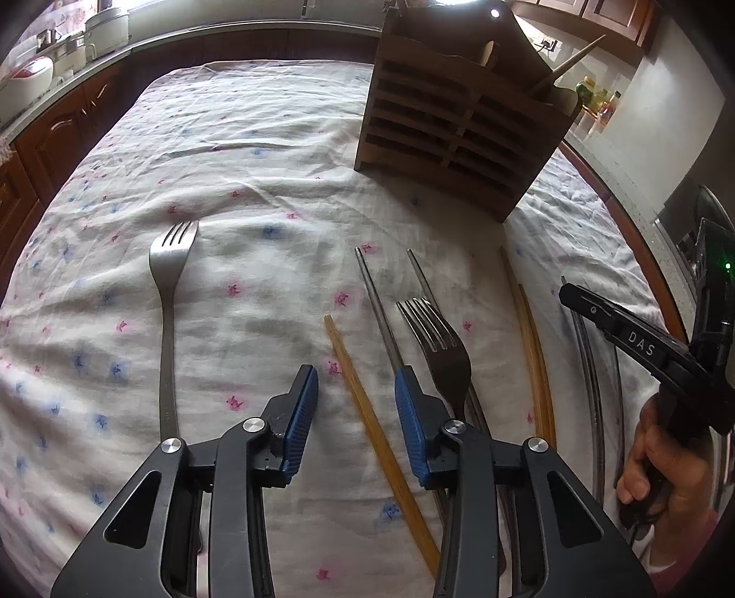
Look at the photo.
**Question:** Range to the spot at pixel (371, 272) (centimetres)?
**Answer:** 16.2 cm

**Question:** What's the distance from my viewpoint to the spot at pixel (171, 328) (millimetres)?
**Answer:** 122 mm

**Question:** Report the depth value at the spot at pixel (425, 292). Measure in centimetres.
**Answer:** 16.2 cm

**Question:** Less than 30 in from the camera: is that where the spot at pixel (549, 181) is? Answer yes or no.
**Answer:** yes

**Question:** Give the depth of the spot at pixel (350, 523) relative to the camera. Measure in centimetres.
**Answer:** 9.5 cm

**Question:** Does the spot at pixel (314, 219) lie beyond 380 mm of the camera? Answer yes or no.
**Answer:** no

